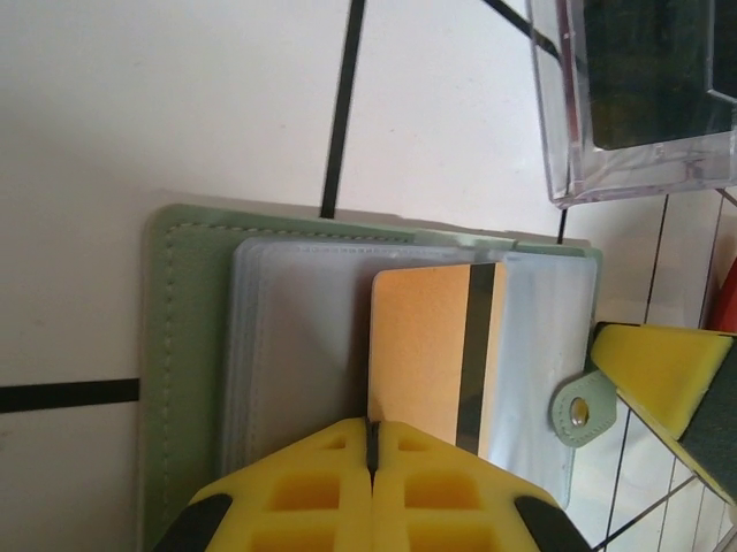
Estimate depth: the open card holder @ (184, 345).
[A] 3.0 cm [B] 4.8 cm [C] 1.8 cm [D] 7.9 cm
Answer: [D]
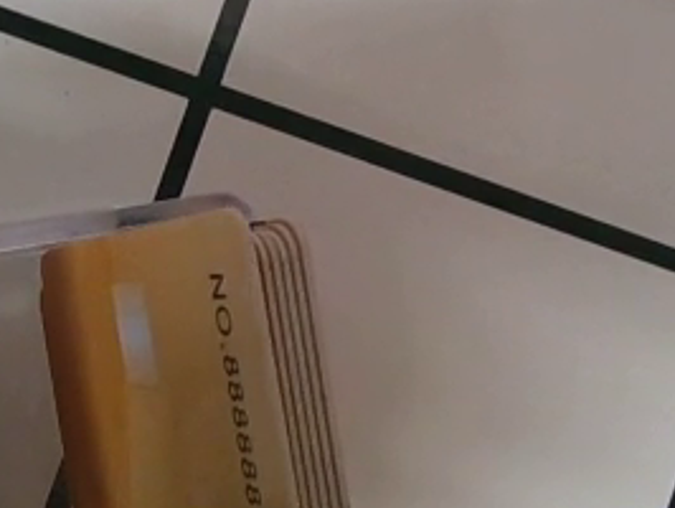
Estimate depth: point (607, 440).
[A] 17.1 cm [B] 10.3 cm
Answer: [A]
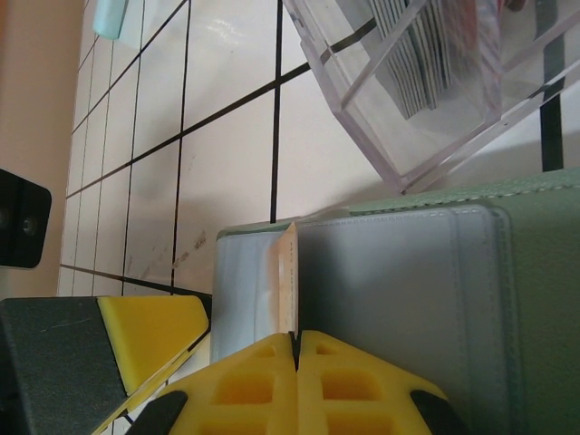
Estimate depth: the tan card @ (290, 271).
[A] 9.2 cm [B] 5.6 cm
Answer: [A]
